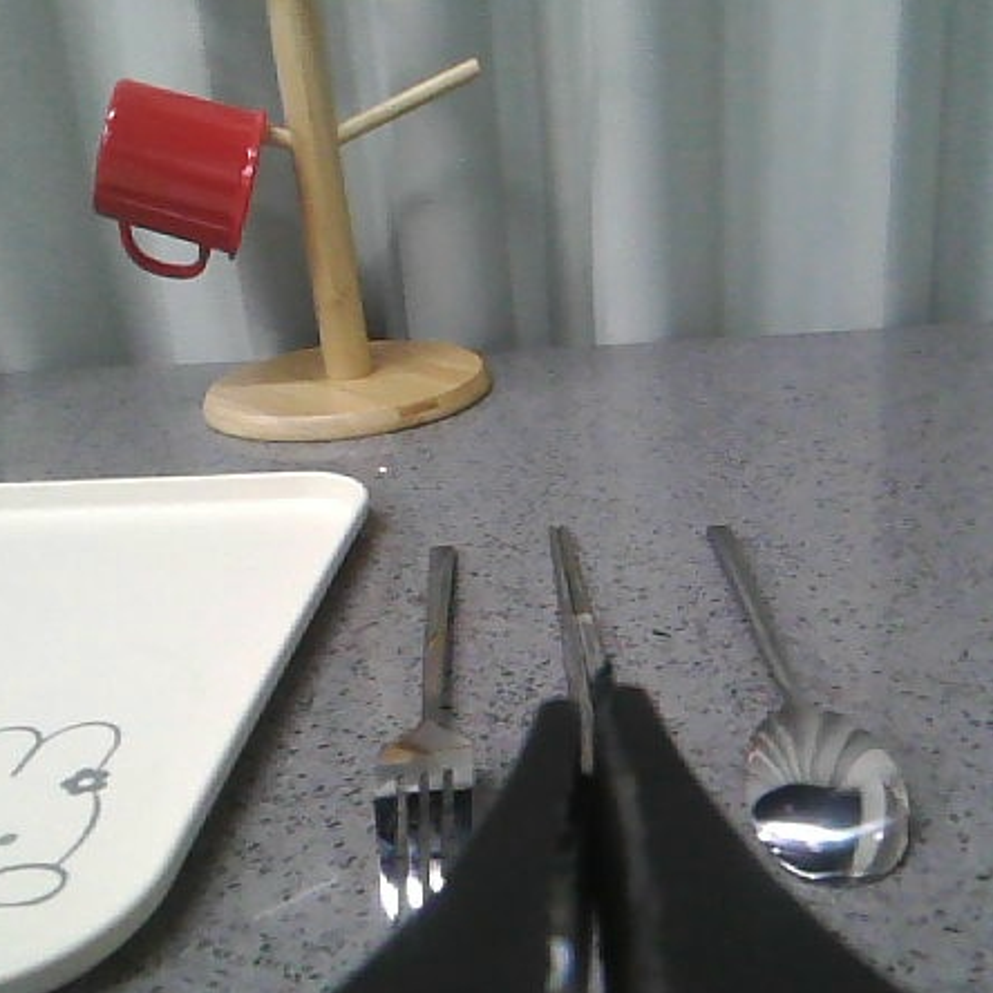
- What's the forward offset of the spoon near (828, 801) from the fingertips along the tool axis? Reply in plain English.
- The forward distance from the fingertips along the gripper's pointing direction to the spoon near (828, 801) is 11.1 cm.
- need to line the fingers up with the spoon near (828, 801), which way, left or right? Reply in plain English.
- Aligning the TCP with the spoon near (828, 801) requires a shift to the right.
